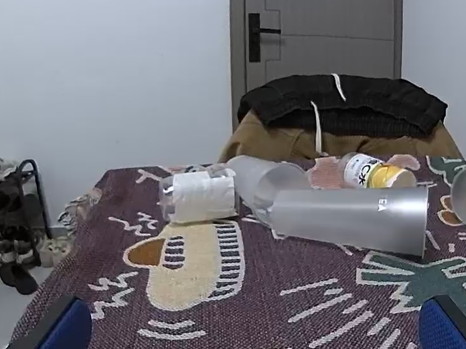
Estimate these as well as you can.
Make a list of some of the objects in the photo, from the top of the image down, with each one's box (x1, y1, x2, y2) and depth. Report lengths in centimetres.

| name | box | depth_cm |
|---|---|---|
| white yellow plastic bottle | [340, 154, 417, 188] | 60.3 |
| translucent plastic cup | [225, 155, 310, 213] | 50.9 |
| white toilet paper roll | [162, 170, 236, 223] | 51.7 |
| translucent plastic cup | [261, 187, 428, 256] | 42.0 |

